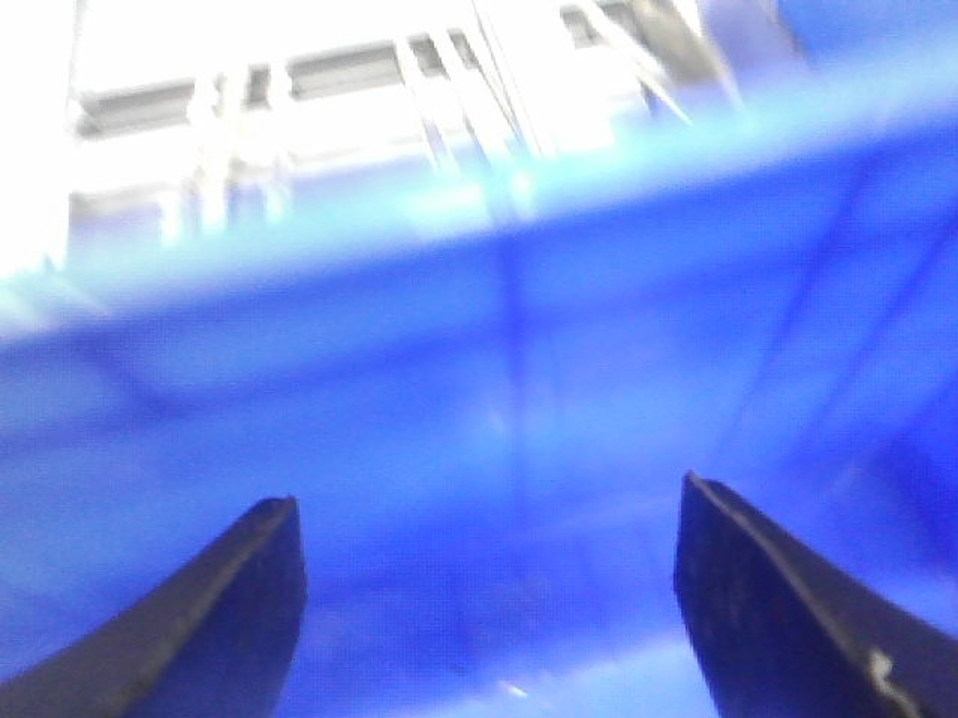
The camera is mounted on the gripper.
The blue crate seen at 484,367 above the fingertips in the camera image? Yes.
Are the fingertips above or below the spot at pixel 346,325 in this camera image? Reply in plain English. In the camera image, the fingertips are below the spot at pixel 346,325.
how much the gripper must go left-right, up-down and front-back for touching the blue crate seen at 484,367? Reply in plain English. About 0.0 centimetres to the left, 1.1 centimetres up and 4.7 centimetres forward.
